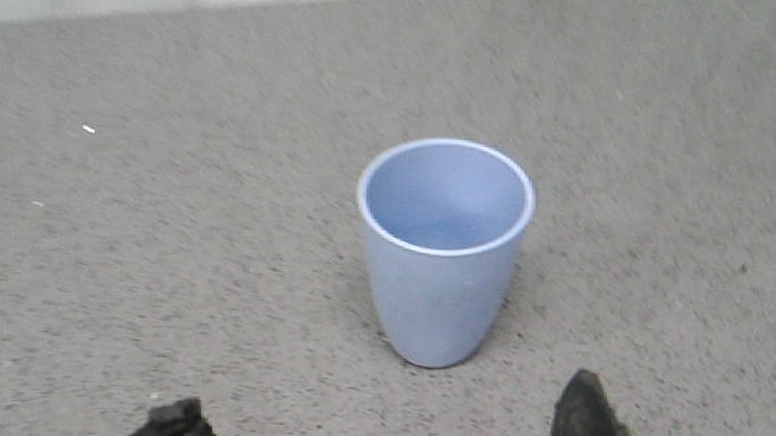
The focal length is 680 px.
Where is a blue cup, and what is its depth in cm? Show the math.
Position in the image: (447, 206)
Opposite edges: (438, 139), (469, 356)
Apparent size = sqrt((469 - 438)^2 + (356 - 139)^2) = 219 px
True size ≈ 11.4 cm
Distance = focal length * true size / apparent size = 680 * 11.4 / 219 = 35.4 cm
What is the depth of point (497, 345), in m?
0.380
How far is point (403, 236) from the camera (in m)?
0.355
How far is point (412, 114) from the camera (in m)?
0.519
